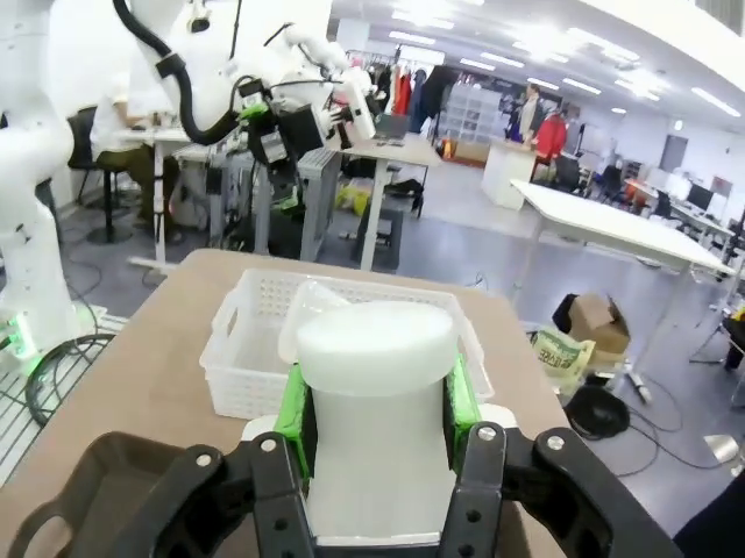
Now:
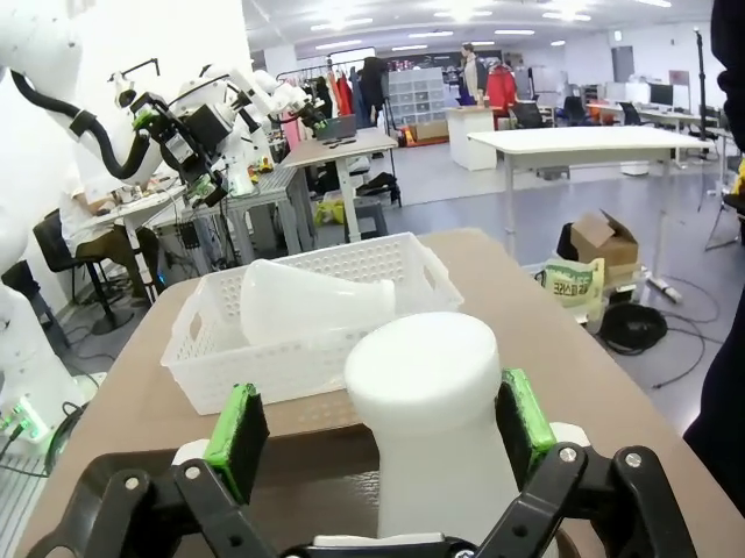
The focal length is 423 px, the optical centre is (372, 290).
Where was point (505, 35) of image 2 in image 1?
[572, 86]
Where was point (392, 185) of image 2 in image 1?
[418, 194]
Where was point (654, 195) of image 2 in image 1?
[660, 293]
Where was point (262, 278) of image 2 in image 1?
[312, 301]
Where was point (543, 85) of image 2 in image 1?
[590, 144]
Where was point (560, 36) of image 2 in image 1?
[623, 105]
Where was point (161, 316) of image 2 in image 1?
[184, 283]
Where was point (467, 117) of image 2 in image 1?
[510, 154]
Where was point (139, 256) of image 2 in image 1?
[158, 183]
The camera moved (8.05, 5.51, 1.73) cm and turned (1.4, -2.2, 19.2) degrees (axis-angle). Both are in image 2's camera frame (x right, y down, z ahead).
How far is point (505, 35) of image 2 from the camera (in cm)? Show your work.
Same point in image 1: (572, 86)
Lens distortion: too large to triangulate
Estimated depth: about 538.3 cm
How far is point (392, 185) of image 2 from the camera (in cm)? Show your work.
Same point in image 1: (418, 194)
Lens distortion: small
Without the rotation = (418, 194) rotated by (-1.4, 2.2, -19.2) degrees = (401, 192)
Disparity in x = 401 - 392 = 9 px, too small to triangulate
Estimated depth: about 392.0 cm
